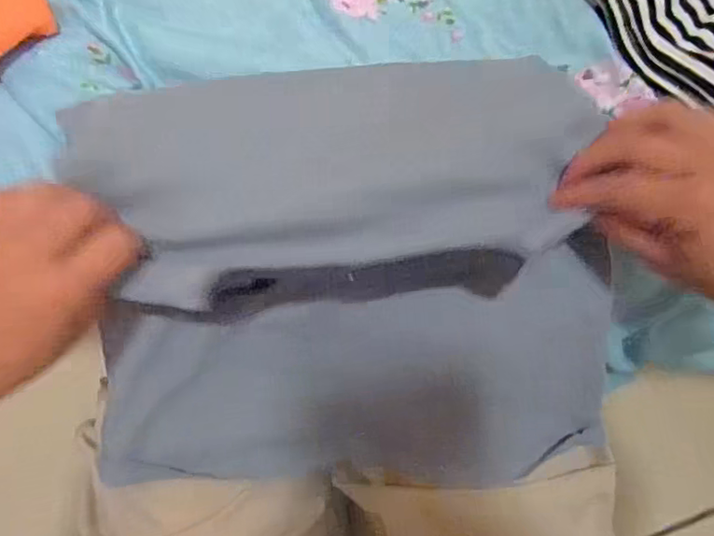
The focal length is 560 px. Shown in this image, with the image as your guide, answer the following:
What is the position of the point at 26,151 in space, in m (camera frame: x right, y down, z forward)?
(-0.201, -0.071, 0.339)

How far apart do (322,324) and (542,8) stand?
0.261m

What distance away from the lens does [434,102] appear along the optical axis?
1.092 ft

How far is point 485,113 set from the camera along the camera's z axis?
32.6cm

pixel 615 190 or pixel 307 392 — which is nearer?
pixel 615 190

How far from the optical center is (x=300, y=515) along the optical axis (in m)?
0.370

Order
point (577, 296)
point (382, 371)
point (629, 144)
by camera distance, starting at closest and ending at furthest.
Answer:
1. point (629, 144)
2. point (577, 296)
3. point (382, 371)

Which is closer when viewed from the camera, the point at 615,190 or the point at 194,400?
the point at 615,190

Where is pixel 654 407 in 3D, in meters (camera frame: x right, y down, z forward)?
(0.448, 0.210, 0.858)

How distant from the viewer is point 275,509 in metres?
0.368

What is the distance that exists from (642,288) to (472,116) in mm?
164

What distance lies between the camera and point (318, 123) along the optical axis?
333 millimetres

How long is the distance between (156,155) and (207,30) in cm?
11.4

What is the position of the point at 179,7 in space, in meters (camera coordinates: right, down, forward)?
(-0.115, -0.170, 0.364)

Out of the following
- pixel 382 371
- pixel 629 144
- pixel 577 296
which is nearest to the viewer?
pixel 629 144

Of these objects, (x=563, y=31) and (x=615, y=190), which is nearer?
(x=615, y=190)

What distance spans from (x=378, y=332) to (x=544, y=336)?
0.340 ft

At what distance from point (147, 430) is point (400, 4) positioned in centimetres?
32.3

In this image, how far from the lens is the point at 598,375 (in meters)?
0.350

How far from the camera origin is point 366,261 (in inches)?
12.83

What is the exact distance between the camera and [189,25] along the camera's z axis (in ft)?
1.190

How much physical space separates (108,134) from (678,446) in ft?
2.858

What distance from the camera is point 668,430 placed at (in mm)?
844
